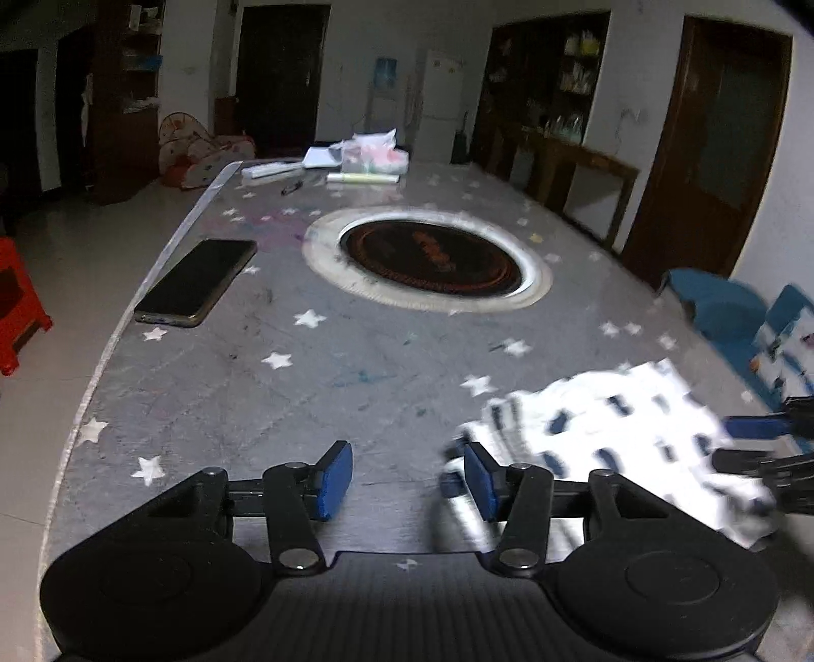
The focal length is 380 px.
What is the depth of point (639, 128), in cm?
188.2
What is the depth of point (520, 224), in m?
0.619
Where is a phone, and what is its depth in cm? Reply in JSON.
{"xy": [182, 300], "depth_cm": 30.2}
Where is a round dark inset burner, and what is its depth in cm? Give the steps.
Position in the image: (422, 256)
Edges: (341, 240), (521, 274)
Span in pixels = √((521 − 341)² + (274 − 240)²) = 183 px
Physical span ≈ 23.3 cm
Depth = focal length × physical span / span in pixels = 380 × 23.3 / 183 = 48.4 cm
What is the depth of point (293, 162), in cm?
74.7
